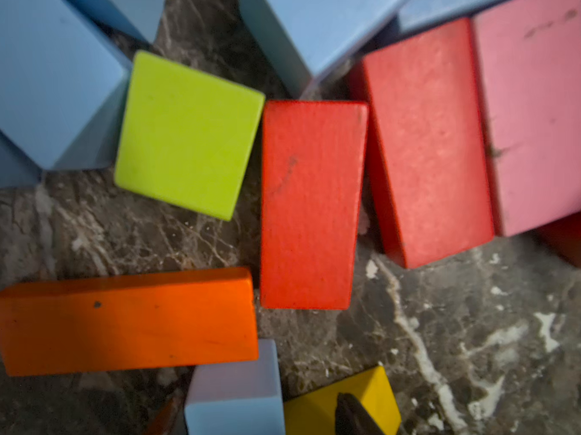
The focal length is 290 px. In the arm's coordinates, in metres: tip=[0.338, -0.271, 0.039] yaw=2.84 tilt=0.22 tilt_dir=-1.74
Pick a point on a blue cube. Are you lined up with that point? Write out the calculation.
Blue cube: pixel (235, 433)
Where the gripper would land: (257, 406)
Offset right in the image ≈ -0.006 m
Offset up in the image ≈ -0.004 m
Image right, in the arm's axes = (cos(yaw), sin(yaw)) = (cos(2.84), sin(2.84)) = (-0.955, 0.297)
Image up, in the arm's axes = (-sin(yaw), cos(yaw)) = (-0.297, -0.955)
Move = offset right * image right + offset up * image up = -0.006 * (-0.955, 0.297) + (-0.004) * (-0.297, -0.955) = (0.007, 0.002) m
New position = tip + move = (0.338, -0.271) + (0.007, 0.002) = (0.345, -0.269) m
Distance to move = sqrt(0.007^2 + 0.002^2) = 0.007 m
Lined up (within 0.02 m)? 0.007 < 0.02, so yes
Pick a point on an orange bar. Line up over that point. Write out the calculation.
Orange bar: pixel (125, 322)
Where the gripper would land: (257, 406)
Offset right in the image ≈ -0.044 m
Offset up in the image ≈ 0.025 m
Image right, in the arm's axes = (cos(yaw), sin(yaw)) = (cos(2.84), sin(2.84)) = (-0.955, 0.297)
Image up, in the arm's axes = (-sin(yaw), cos(yaw)) = (-0.297, -0.955)
Move = offset right * image right + offset up * image up = -0.044 * (-0.955, 0.297) + 0.025 * (-0.297, -0.955) = (0.035, -0.037) m
New position = tip + move = (0.338, -0.271) + (0.035, -0.037) = (0.373, -0.308) m
Distance to move = sqrt(0.035^2 + (-0.037)^2) = 0.051 m
Lined up before moving (within 0.02 m)? 0.051 >= 0.02, so no
